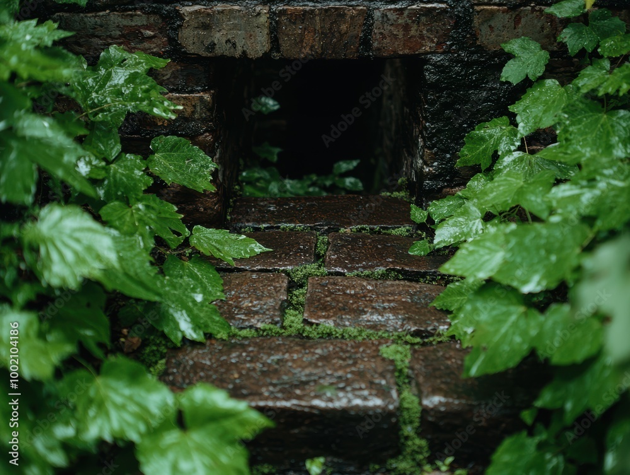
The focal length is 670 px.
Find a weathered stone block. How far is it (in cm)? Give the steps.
Pixel: (302, 392)
Endpoints: (167, 356), (396, 419)
Apparent size = √((396 − 167)² + (419 − 356)²) = 238 px
True size ≈ 22.1 cm
Distance from the camera = focal length × true size / apparent size = 670 × 22.1 / 238 = 62.2 cm
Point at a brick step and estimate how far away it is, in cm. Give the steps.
Pixel: (320, 212)
Endpoints: (231, 214), (409, 211)
Apparent size = √((409 − 231)² + (214 − 211)²) = 178 px
True size ≈ 24.2 cm
Distance from the camera = focal length × true size / apparent size = 670 × 24.2 / 178 = 91.1 cm
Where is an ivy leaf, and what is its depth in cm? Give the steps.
Pixel: (118, 402)
Endpoints: (75, 402), (174, 402)
Apparent size = 174 − 75 = 99 px
True size ≈ 8.2 cm
Distance from the camera = focal length × true size / apparent size = 670 × 8.2 / 99 = 55.5 cm
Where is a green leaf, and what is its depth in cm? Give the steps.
Pixel: (521, 255)
Endpoints: (441, 267), (581, 247)
Apparent size = √((581 − 441)² + (267 − 247)²) = 141 px
True size ≈ 11.9 cm
Distance from the camera = focal length × true size / apparent size = 670 × 11.9 / 141 = 56.5 cm
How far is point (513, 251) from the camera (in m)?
0.57
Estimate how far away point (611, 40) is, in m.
0.73
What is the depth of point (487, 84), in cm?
80.2
